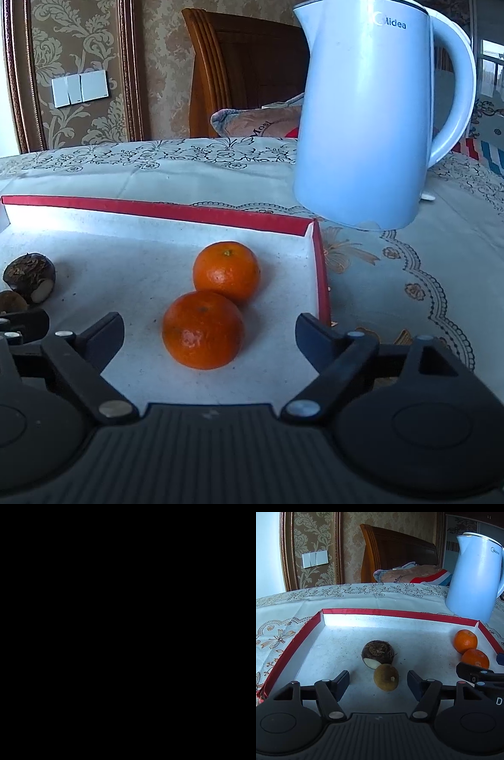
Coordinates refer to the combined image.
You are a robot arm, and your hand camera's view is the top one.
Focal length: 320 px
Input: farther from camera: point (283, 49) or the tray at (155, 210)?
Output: Point (283, 49)
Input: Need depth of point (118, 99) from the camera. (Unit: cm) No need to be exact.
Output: Roughly 86cm
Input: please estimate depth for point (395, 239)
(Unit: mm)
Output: Roughly 289mm
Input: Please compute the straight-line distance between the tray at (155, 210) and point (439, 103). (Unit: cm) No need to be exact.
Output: Roughly 354cm
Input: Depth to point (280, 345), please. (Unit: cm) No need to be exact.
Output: Roughly 18cm
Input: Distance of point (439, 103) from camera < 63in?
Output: Nope
